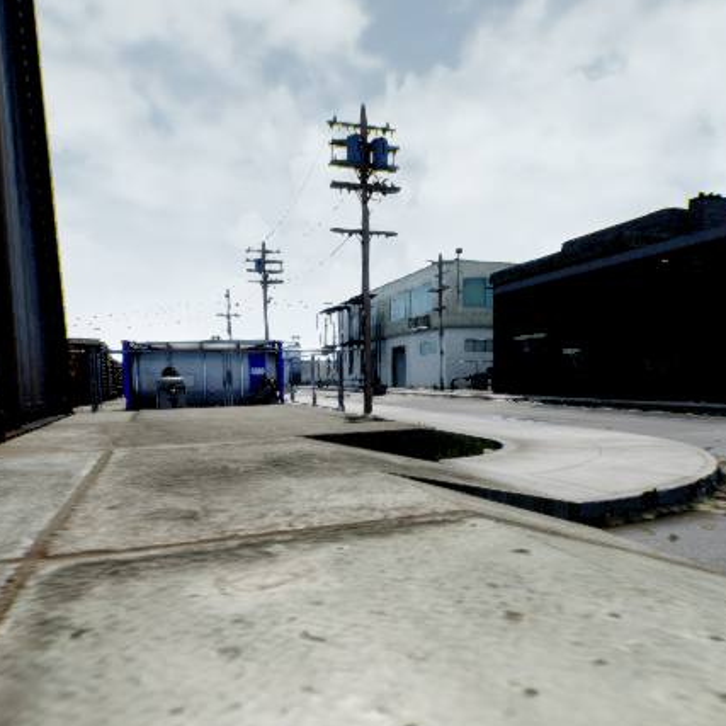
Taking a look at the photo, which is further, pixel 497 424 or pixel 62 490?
pixel 497 424

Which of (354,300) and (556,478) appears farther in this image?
(354,300)

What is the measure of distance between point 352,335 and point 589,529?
50.9 metres

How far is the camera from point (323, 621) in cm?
170

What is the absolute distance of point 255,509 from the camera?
10.6ft

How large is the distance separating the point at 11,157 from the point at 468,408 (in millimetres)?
17591

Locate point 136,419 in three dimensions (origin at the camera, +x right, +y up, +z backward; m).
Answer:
(-4.75, -1.21, -11.15)

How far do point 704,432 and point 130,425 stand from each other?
41.0ft

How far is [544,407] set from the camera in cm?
2294

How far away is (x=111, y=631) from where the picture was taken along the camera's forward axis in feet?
5.38

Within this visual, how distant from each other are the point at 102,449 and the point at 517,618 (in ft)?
18.9

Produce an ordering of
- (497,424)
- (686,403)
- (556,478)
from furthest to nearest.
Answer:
(686,403) → (497,424) → (556,478)

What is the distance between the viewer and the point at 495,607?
1.80m

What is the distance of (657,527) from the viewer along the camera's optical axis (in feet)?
16.8

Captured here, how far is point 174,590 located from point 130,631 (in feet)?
1.09

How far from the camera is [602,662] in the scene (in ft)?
4.74

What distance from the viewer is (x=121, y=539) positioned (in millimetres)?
2636

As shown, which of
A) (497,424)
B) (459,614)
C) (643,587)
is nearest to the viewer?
(459,614)

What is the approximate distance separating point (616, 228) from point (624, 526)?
2737 centimetres

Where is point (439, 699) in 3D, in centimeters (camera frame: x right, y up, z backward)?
(19, -84, -127)

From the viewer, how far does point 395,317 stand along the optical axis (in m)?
52.5

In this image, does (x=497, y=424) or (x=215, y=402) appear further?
(x=215, y=402)

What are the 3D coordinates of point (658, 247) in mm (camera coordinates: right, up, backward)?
(10867, 4121, -21113)
